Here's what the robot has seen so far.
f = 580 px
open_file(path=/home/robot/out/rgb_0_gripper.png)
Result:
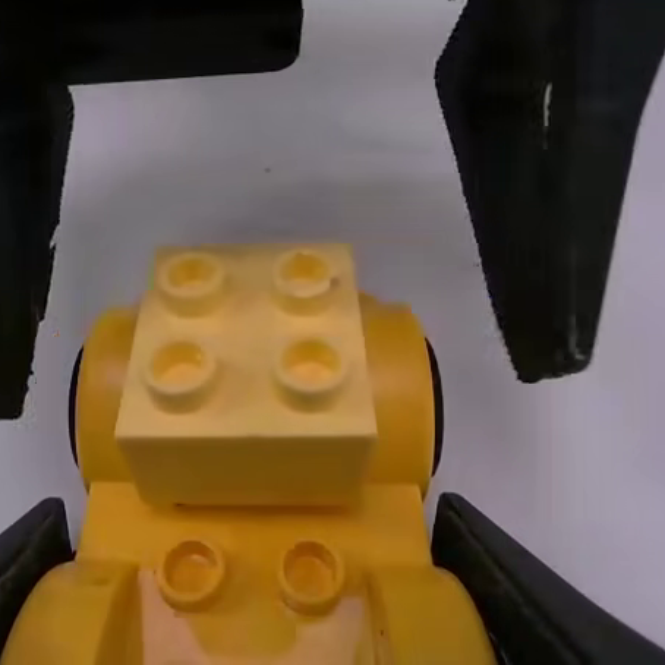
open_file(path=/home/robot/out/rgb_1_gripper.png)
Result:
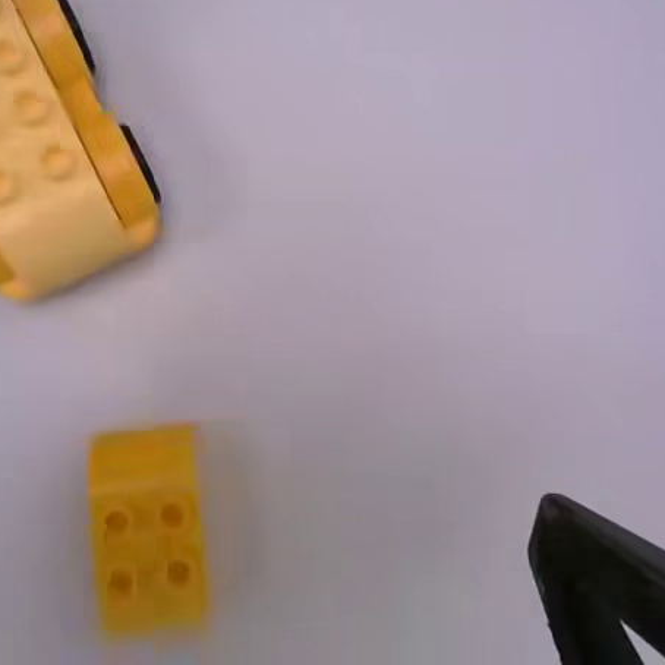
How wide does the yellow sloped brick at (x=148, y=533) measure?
3.1 cm
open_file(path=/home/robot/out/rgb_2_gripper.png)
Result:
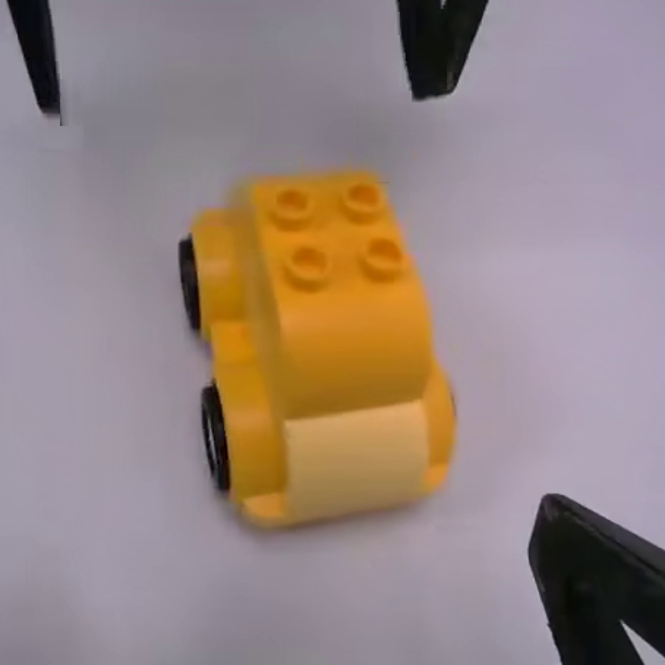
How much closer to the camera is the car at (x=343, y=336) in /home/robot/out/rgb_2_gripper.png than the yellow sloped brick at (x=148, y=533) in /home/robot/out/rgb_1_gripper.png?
3.7 cm
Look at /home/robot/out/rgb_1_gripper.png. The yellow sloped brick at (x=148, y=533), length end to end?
5.6 cm
